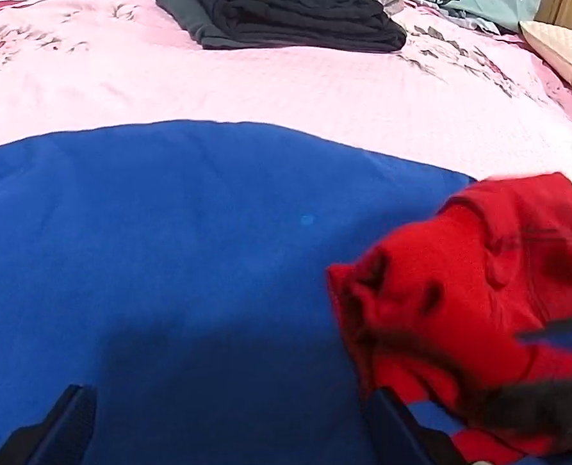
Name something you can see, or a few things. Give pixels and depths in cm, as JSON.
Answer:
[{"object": "pink bedsheet", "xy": [163, 82], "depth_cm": 28.4}]

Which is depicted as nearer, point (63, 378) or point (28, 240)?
point (63, 378)

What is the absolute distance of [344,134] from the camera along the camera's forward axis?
0.268 metres

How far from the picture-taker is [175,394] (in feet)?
0.343

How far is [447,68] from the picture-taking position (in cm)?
45.1

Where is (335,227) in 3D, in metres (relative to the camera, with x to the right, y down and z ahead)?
(0.020, -0.002, 0.161)

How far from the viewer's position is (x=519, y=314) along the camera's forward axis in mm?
120

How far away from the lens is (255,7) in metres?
0.324

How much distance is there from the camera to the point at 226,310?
127 mm

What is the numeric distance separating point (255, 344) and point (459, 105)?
0.355 metres

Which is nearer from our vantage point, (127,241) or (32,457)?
(32,457)

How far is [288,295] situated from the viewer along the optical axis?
5.36 inches

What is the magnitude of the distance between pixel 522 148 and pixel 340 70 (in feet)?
0.637

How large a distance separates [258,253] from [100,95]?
8.02 inches

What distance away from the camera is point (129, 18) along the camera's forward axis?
15.08 inches

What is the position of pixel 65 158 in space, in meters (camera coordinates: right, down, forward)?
(-0.089, -0.033, 0.142)

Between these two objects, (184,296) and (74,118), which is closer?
(184,296)

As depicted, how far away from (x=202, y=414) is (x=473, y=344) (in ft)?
0.261
